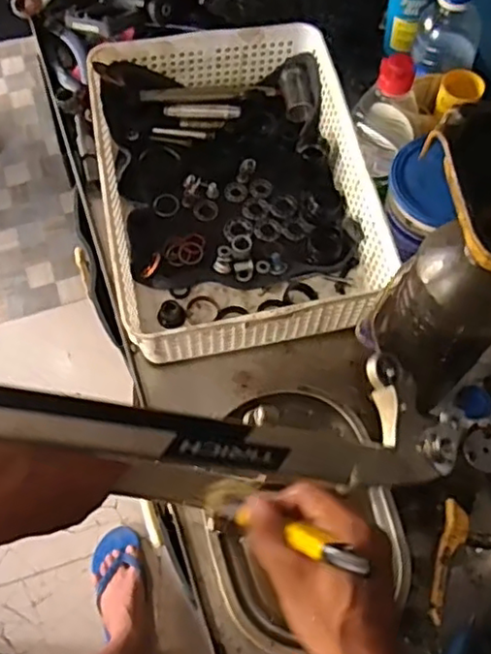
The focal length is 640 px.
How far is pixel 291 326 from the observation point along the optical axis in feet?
1.903

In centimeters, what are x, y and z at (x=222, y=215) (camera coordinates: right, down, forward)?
(-2.4, -11.5, 66.4)

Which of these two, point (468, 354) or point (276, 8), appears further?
point (276, 8)

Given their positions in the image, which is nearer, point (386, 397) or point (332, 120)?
point (386, 397)

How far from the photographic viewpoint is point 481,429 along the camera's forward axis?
0.575m

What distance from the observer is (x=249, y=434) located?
355 mm

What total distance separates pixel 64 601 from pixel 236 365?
959mm

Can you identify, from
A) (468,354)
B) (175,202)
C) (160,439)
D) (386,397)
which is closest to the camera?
(160,439)

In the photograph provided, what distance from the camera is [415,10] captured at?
2.183 feet

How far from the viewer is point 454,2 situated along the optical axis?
0.587 metres

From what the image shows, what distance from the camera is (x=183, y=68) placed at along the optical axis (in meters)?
0.684

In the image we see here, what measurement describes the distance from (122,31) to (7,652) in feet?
3.715

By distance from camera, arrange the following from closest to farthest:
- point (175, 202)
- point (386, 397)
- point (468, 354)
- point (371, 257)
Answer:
point (386, 397) → point (468, 354) → point (371, 257) → point (175, 202)

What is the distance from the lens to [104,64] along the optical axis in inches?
25.62

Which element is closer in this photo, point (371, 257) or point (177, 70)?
point (371, 257)

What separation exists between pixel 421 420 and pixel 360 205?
0.257m

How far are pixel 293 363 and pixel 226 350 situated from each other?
70 mm

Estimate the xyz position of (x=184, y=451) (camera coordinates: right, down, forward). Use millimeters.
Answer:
(-32, 66, 336)

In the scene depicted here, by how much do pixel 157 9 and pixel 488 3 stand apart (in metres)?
0.344

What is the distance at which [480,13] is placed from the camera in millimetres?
626

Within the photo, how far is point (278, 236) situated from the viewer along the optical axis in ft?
2.153

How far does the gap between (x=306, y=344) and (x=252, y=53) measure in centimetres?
31.8

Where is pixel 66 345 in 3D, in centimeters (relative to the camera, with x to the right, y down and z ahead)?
(-42.3, 4.4, 150.5)
